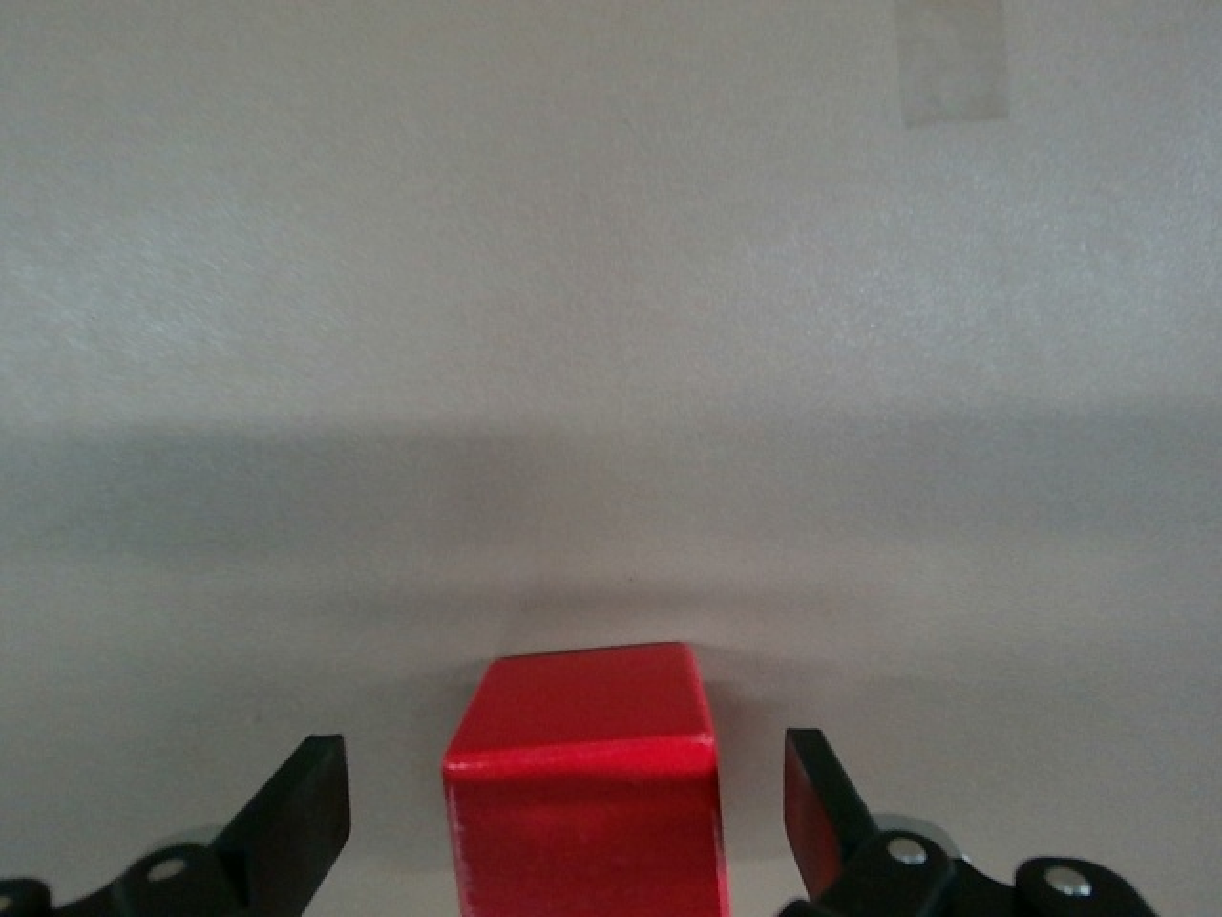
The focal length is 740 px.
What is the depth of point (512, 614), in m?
0.176
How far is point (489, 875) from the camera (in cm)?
13.2
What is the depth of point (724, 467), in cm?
17.2
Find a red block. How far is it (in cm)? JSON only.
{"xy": [579, 772], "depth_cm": 13.0}
